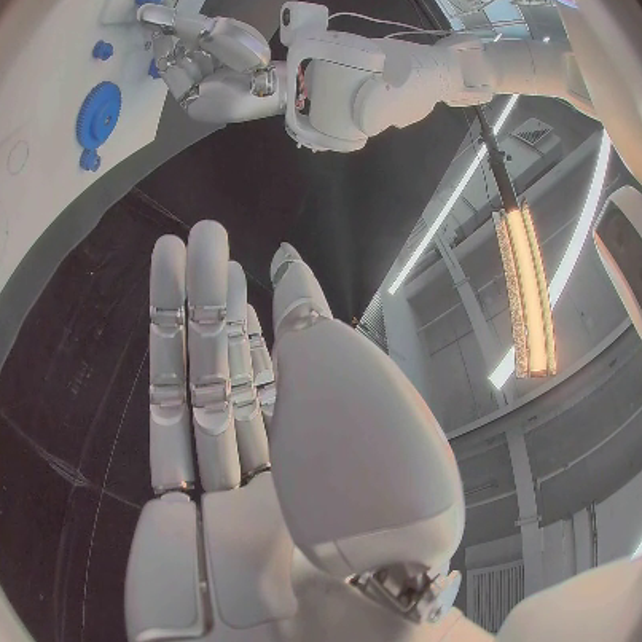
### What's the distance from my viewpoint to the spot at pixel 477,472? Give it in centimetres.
186 centimetres.

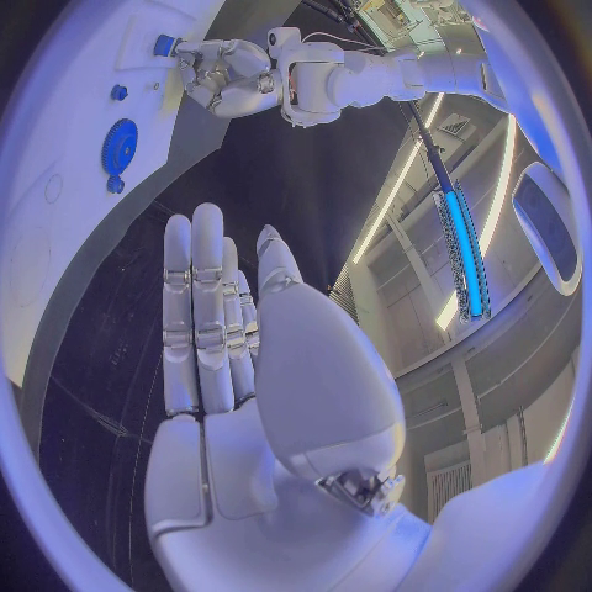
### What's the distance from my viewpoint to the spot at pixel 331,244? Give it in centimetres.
124 centimetres.

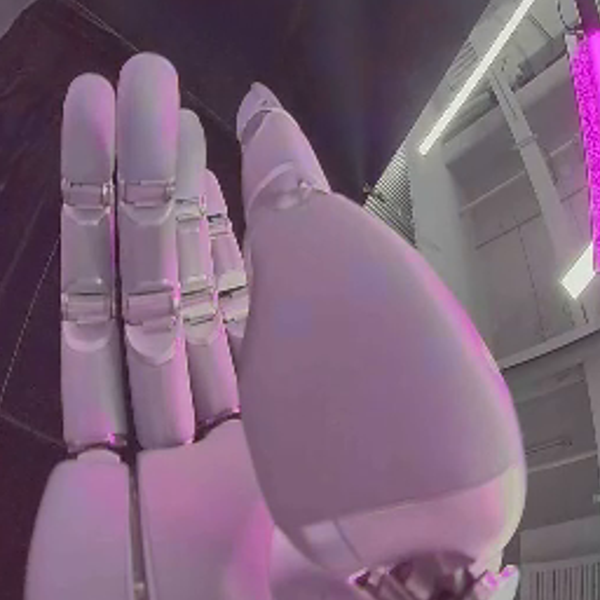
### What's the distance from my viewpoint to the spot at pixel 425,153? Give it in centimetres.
272 centimetres.

